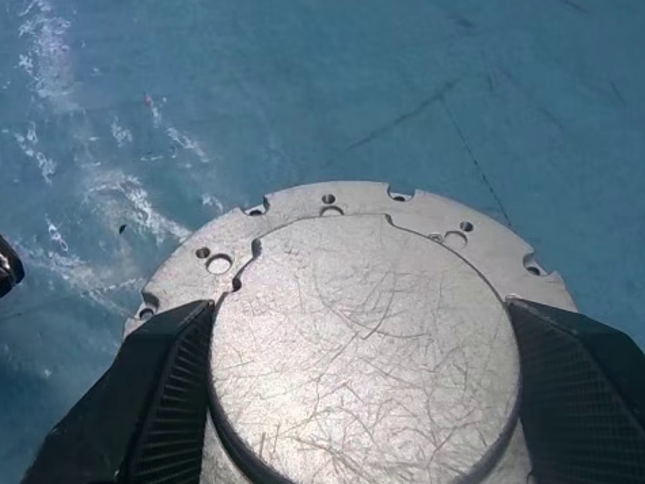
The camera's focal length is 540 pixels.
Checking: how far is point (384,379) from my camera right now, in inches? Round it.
around 4 inches
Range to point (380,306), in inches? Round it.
around 4 inches
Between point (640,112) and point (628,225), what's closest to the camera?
point (628,225)
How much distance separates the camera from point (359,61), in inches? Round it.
around 9 inches
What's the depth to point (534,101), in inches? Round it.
around 9 inches
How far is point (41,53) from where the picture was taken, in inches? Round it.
around 8 inches
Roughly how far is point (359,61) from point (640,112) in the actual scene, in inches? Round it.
around 5 inches
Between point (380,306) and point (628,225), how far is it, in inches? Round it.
around 5 inches
